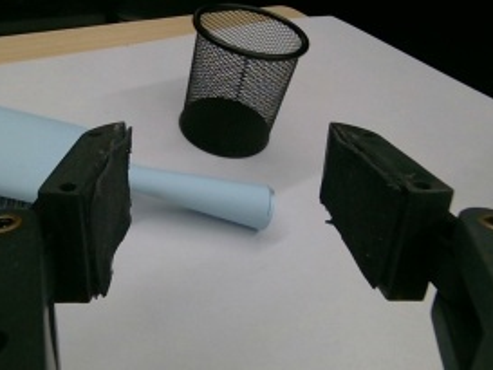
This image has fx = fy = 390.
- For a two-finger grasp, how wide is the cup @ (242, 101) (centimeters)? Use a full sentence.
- The real width of the cup @ (242, 101) is roughly 7.4 cm.
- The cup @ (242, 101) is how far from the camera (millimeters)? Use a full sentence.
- The cup @ (242, 101) sits 295 mm from the camera.
